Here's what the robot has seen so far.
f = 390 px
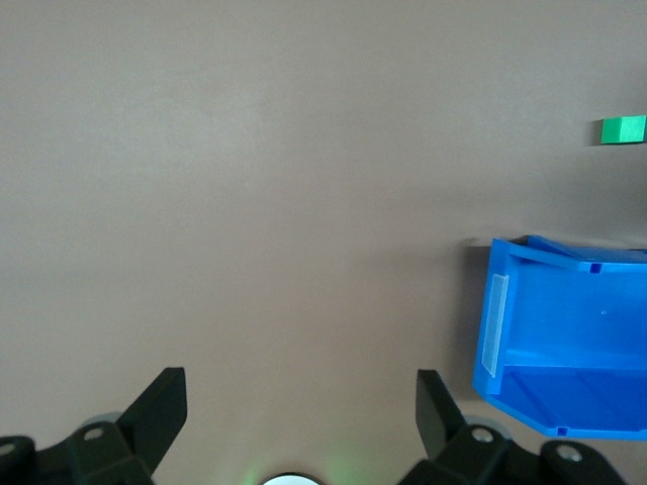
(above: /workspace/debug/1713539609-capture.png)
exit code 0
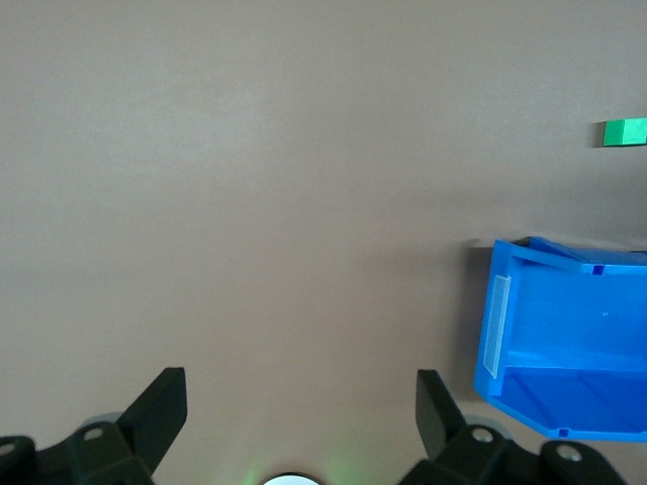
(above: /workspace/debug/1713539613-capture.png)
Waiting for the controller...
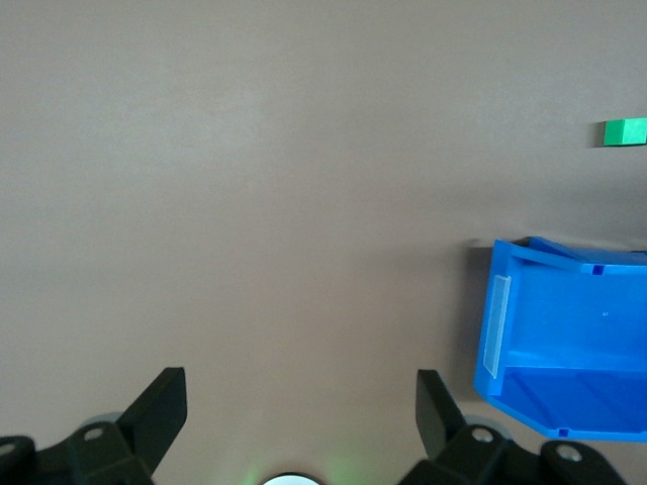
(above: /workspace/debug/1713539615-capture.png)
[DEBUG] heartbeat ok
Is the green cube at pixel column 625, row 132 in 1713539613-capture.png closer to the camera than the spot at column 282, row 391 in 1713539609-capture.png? yes
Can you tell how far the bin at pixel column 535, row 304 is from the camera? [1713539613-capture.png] 61.4 centimetres
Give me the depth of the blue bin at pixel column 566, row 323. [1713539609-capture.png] 62.0 centimetres
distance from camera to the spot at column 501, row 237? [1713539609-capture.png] 59.2 centimetres
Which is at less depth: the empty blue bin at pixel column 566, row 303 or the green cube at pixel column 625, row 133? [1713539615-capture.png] the green cube
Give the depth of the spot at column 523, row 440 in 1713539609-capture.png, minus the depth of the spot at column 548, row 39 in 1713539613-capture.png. 13.9 centimetres
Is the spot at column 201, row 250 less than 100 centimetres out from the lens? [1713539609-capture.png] yes
